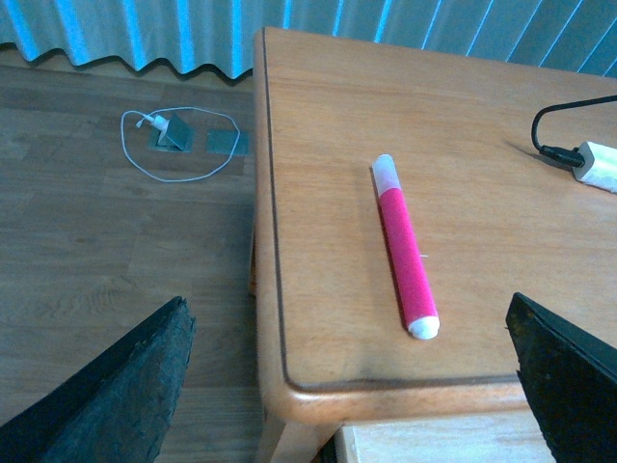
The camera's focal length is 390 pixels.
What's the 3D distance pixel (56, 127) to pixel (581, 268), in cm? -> ~115.4 cm
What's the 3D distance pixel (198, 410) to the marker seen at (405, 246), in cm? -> ~54.5 cm
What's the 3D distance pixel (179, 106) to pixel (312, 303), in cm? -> ~111.0 cm
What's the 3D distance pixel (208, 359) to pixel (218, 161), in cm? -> ~53.8 cm
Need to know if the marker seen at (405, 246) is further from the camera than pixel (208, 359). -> no
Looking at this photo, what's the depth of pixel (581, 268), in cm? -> Pixel (581, 268) sits about 24.2 cm away.
